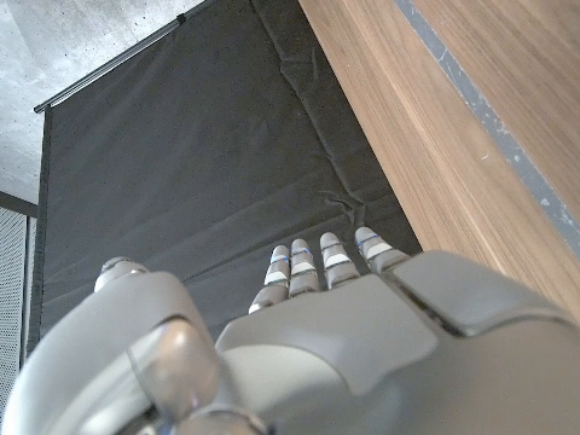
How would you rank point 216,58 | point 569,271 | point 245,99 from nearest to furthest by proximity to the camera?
point 569,271 < point 245,99 < point 216,58

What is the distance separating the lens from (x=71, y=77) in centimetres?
90.0

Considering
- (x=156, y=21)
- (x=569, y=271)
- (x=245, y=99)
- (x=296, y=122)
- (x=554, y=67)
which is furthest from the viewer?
(x=156, y=21)

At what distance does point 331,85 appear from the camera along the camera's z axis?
2.078 ft

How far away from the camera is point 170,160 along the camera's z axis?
0.655m

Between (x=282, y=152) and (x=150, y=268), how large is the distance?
37.6cm

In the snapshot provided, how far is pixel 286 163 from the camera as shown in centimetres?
58.8

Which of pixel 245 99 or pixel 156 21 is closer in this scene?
pixel 245 99

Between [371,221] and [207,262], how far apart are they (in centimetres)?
33.3

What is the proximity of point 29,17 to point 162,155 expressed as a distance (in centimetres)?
60.1

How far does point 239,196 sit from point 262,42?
41.1cm

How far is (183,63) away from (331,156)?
532mm

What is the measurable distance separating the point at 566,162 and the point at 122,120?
89.2cm

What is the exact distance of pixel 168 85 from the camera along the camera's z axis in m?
0.750

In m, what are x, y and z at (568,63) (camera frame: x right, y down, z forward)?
(0.166, -0.085, 0.184)

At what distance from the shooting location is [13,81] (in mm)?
844

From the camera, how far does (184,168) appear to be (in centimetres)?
64.0

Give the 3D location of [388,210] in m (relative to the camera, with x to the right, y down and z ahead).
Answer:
(0.176, -0.011, 0.514)

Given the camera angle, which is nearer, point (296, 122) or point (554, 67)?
point (554, 67)

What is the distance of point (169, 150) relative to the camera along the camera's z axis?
668 mm

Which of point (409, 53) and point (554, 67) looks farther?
point (409, 53)

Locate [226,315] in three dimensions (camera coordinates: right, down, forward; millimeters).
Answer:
(-124, 174, 502)

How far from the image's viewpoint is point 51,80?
2.890 feet
